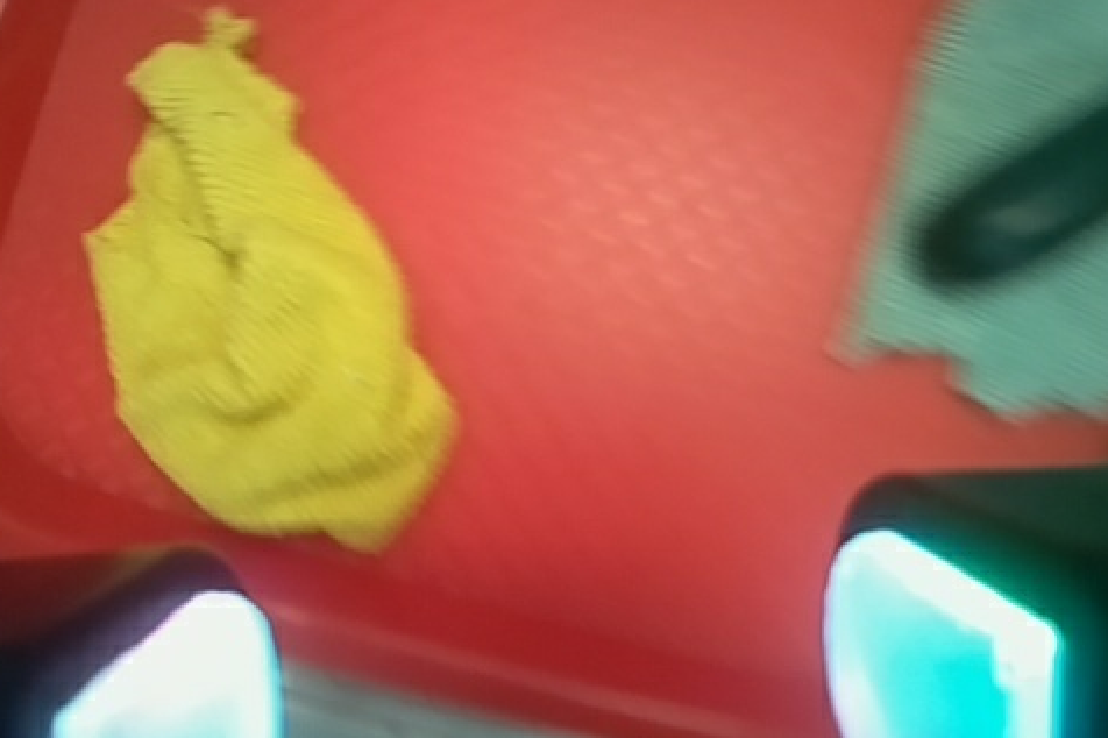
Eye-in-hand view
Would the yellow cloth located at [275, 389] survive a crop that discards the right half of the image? yes
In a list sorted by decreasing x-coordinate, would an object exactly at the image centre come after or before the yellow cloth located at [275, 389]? before
